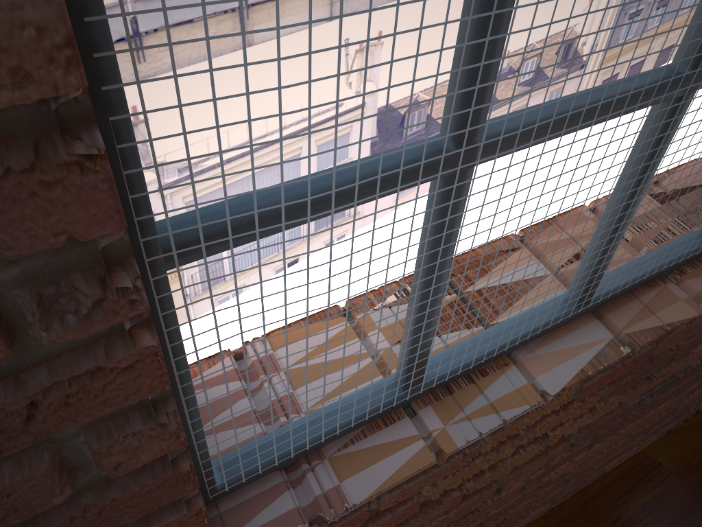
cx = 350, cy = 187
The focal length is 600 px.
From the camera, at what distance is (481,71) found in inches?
18.5

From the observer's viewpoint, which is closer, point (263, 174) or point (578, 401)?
point (578, 401)

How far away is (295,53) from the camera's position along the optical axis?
4.96m

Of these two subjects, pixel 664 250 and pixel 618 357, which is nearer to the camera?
pixel 618 357

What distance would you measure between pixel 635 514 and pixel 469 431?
2.91 ft

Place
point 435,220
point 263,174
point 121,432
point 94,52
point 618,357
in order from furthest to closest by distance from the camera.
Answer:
point 263,174, point 618,357, point 435,220, point 121,432, point 94,52

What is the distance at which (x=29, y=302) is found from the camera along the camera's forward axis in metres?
0.29

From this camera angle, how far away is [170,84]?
436 cm

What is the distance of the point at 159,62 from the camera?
13.8 ft

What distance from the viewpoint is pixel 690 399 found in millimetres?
1391

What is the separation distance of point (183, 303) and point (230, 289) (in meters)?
0.53

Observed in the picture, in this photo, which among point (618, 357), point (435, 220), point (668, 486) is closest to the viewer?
point (435, 220)

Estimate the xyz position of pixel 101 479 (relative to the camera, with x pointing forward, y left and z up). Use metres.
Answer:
(0.43, 0.18, -0.21)

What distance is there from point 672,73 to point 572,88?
28.3 feet

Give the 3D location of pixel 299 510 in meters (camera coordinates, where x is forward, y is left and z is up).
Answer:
(0.70, 0.06, -0.37)

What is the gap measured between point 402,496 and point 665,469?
1.01m

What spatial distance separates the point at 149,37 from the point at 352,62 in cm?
195

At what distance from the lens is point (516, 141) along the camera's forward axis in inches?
19.8

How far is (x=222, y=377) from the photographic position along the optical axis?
814 millimetres

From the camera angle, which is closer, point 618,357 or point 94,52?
point 94,52

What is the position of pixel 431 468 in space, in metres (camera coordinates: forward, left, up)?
(0.77, -0.10, -0.36)

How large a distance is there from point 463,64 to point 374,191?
12 cm

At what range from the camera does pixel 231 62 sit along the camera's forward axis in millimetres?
4600
